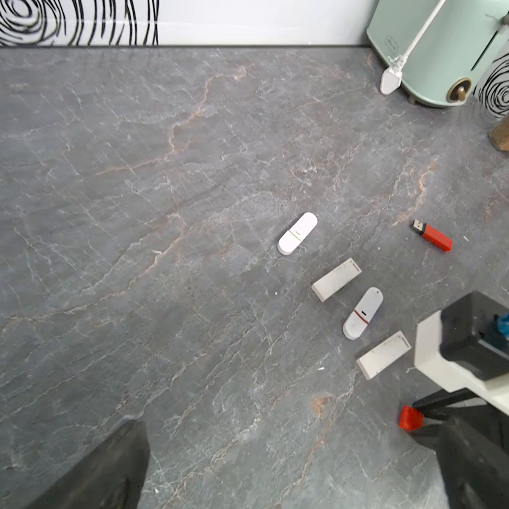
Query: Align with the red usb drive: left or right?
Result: right
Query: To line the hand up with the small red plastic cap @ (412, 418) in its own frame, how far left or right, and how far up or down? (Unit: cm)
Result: 10.0 centimetres to the right; 13.9 centimetres down
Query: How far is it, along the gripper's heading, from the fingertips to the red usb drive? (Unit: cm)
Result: 28.5 centimetres
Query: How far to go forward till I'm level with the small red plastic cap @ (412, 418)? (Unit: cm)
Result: 11.0 centimetres
